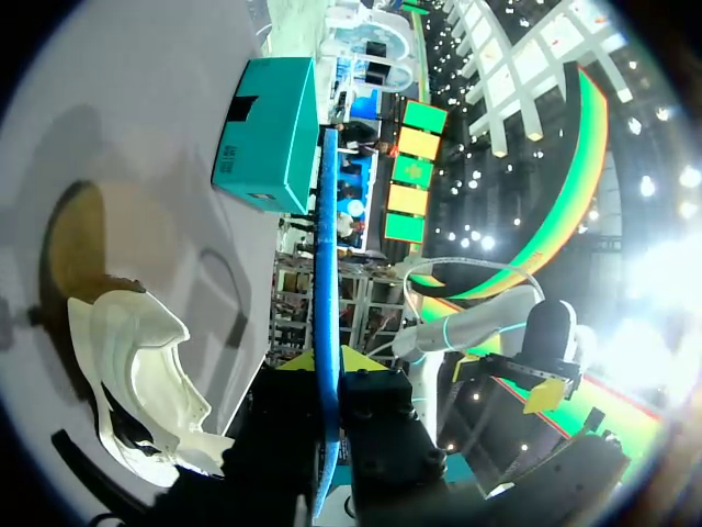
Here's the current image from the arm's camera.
Prompt: I'd like to know which is nearer the camera: the point at (249,287) or the insole at (327,275).
Response: The insole at (327,275).

Prompt: Distance from the point at (404,201) to the insole at (327,275), in m?
Response: 7.116 m.

Prompt: What's the range from the camera to the point at (404,201), in m?
Response: 6.686 m.

Prompt: Which is closer to where the photo was taken from, the point at (163,372) or the point at (521,156)?
Response: The point at (163,372).

Prompt: Is the point at (224,103) nearer to the camera than the point at (309,413), or the other way round?
Response: The point at (309,413).

Prompt: Kindly provide the distance between the point at (249,287) and the point at (163,372). (in m)
Response: 0.532 m.

